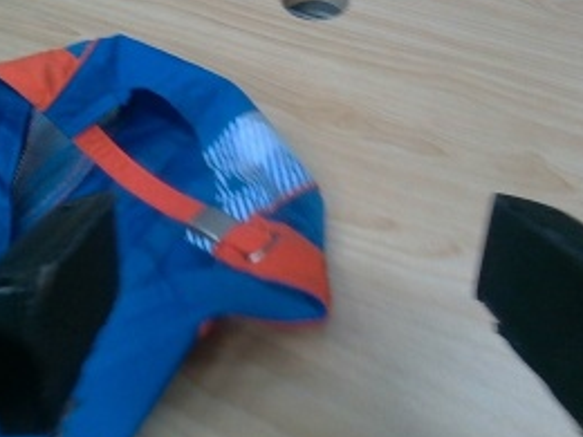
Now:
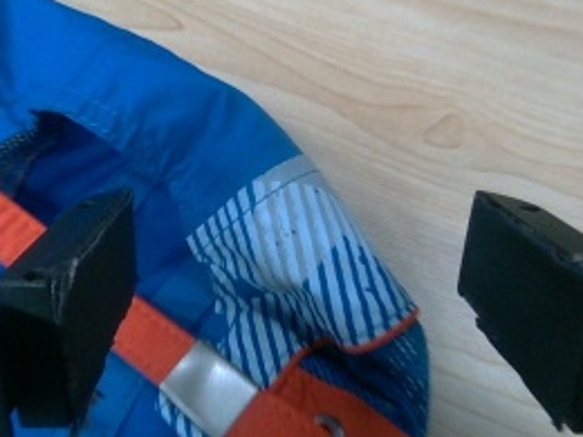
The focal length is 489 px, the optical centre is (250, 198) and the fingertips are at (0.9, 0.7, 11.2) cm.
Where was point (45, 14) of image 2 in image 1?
[137, 48]
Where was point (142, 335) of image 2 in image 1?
[178, 203]
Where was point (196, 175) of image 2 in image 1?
[209, 121]
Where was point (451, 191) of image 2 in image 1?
[348, 149]
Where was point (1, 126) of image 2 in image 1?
[110, 101]
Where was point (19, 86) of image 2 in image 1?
[121, 80]
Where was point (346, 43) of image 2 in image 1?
[292, 77]
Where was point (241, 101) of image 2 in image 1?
[232, 86]
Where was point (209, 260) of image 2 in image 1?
[214, 166]
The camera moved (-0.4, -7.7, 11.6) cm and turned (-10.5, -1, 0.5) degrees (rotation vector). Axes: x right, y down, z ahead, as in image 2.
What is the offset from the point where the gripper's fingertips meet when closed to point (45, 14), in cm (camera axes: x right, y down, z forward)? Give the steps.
Same point in image 1: (137, 48)
Lens distortion: small
With the camera's turn undone = (137, 48) rotated by (10.5, 1, -0.5) degrees = (136, -55)
Parallax in x = 136 − 45 = 91 px
Pixels from centre = 136 − 250 = -114 px
Depth = (focal length × move right − pixels from centre × move ahead) / parallax = (489 × (-0.4) − (-114) × 11.6) / 91 = (-195.6 − (-1322.4)) / 91 = 1126.8 / 91 = 12.4 cm
Right of the camera = (x − centre x) × depth / focal length = (45 − 250) × 12.4 / 489 = -5.2 cm
Down from the camera = (y − centre y) × depth / focal length = (14 − 198) × 12.4 / 489 = -4.7 cm
From the fingertips = (right, down, depth) − fingertips = (-5.2, -4.7, 12.4) − (0.9, 0.7, 11.2) = (-6.1, -5.4, 1.2) cm
Between the fingers? no
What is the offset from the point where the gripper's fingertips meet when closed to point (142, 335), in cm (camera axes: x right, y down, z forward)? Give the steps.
Same point in image 1: (178, 203)
Lens distortion: small
With the camera's turn undone = (178, 203) rotated by (10.5, 1, -0.5) degrees = (185, 113)
Parallax in y = 113 − 335 = -222 px
Pixels from centre = 113 − 198 = -85 px
Depth = (focal length × move down − pixels from centre × move ahead) / parallax = (489 × (-7.7) − (-85) × 11.6) / (-222) = (-3765.3 − (-986)) / (-222) = -2779.3 / (-222) = 12.5 cm
Right of the camera = (x − centre x) × depth / focal length = (142 − 250) × 12.5 / 489 = -2.8 cm
Down from the camera = (y − centre y) × depth / focal length = (335 − 198) × 12.5 / 489 = 3.5 cm
From the fingertips = (right, down, depth) − fingertips = (-2.8, 3.5, 12.5) − (0.9, 0.7, 11.2) = (-3.7, 2.8, 1.3) cm
Between the fingers? no
